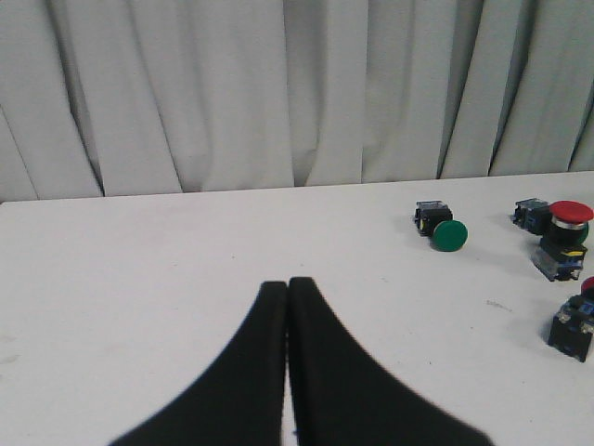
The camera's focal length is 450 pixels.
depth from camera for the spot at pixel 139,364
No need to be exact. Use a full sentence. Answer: The z-distance from the camera to the spot at pixel 139,364 is 15in.
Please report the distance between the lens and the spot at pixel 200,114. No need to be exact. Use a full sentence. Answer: The depth of the spot at pixel 200,114 is 25in.
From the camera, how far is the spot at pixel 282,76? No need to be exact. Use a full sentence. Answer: The z-distance from the camera to the spot at pixel 282,76 is 24in.
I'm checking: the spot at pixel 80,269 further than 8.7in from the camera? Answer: yep
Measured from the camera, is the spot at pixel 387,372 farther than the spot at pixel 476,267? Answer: nope
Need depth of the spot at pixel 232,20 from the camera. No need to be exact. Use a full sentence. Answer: The spot at pixel 232,20 appears at a camera distance of 22in.
